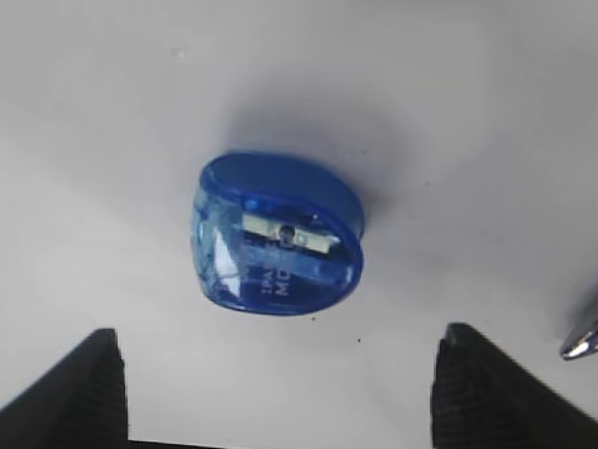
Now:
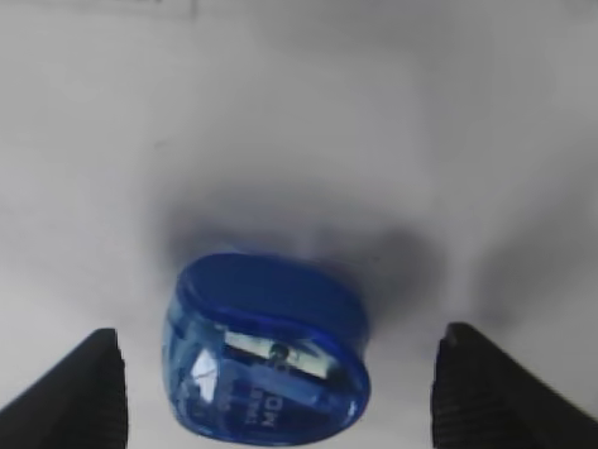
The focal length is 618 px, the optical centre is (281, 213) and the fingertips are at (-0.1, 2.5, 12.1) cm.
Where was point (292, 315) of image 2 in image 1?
[298, 195]
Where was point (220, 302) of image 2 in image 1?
[236, 185]
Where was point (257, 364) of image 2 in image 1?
[269, 244]
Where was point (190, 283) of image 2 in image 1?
[211, 172]
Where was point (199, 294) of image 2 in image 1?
[218, 179]
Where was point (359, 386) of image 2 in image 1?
[355, 256]
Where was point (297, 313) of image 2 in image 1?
[302, 194]
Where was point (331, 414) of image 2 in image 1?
[332, 284]
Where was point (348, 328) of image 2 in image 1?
[346, 211]
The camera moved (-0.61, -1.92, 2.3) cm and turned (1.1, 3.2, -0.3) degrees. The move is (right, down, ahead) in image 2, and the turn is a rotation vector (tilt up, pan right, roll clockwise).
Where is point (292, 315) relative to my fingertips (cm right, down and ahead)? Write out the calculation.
Same point in image 1: (298, 195)
Lens distortion: small
Corrected for the turn = (298, 195) rotated by (-1.1, -3.2, 0.3) degrees = (264, 207)
Parallax in y = 207 - 315 = -108 px
Pixels from centre = 207 - 213 = -6 px
Depth = (focal length × move down - pixels from centre × move ahead) / parallax = (618 × (-1.92) - (-6) × 2.3) / (-108) = (-1186.56 - (-13.8)) / (-108) = -1172.76 / (-108) = 10.9 cm
Right of the camera = (x - centre x) × depth / focal length = (292 - 281) × 10.9 / 618 = 0.2 cm
Down from the camera = (y - centre y) × depth / focal length = (315 - 213) × 10.9 / 618 = 1.8 cm
From the fingertips = (right, down, depth) - fingertips = (0.2, 1.8, 10.9) - (-0.1, 2.5, 12.1) = (0.3, -0.7, -1.2) cm
If I closed now, would that point be between the fingertips? maybe
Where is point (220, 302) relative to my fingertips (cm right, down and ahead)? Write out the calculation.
Same point in image 1: (236, 185)
Lens distortion: small
Corrected for the turn = (236, 185) rotated by (-1.1, -3.2, 0.3) degrees = (201, 196)
Parallax in y = 196 - 302 = -106 px
Pixels from centre = 196 - 213 = -17 px
Depth = (focal length × move down - pixels from centre × move ahead) / parallax = (618 × (-1.92) - (-17) × 2.3) / (-106) = (-1186.56 - (-39.1)) / (-106) = -1147.46 / (-106) = 10.8 cm
Right of the camera = (x - centre x) × depth / focal length = (220 - 281) × 10.8 / 618 = -1.1 cm
Down from the camera = (y - centre y) × depth / focal length = (302 - 213) × 10.8 / 618 = 1.6 cm
From the fingertips = (right, down, depth) - fingertips = (-1.1, 1.6, 10.8) - (-0.1, 2.5, 12.1) = (-1.0, -0.9, -1.3) cm
If I closed now, would that point be between the fingertips? maybe
